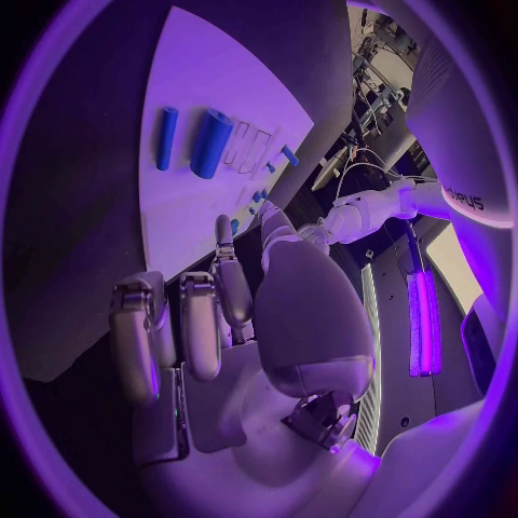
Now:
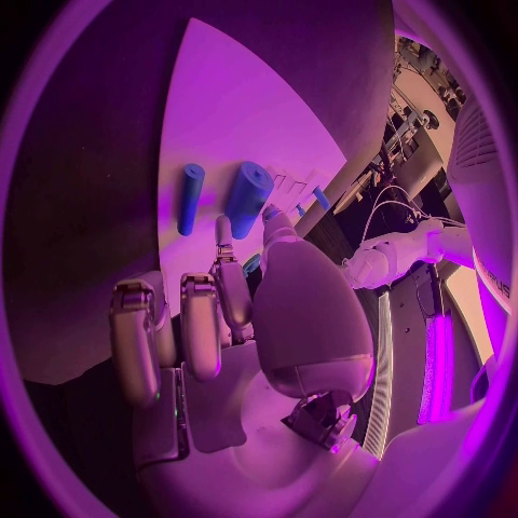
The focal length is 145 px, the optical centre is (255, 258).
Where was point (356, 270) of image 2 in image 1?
[329, 222]
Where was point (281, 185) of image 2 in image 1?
[246, 133]
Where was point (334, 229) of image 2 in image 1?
[312, 204]
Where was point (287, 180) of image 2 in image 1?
[251, 129]
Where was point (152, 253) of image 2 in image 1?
[133, 195]
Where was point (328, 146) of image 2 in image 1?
[291, 104]
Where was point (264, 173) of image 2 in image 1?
[227, 116]
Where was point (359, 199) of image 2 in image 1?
[337, 175]
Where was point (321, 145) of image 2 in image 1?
[283, 102]
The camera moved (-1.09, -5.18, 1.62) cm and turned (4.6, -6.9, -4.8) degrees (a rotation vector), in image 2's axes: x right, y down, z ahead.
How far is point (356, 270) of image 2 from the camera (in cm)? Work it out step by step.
Same point in image 1: (329, 222)
Lens distortion: too large to triangulate
Depth ~ 33.0 cm
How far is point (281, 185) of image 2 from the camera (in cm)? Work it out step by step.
Same point in image 1: (246, 133)
Lens distortion: too large to triangulate
Depth ~ 16.3 cm
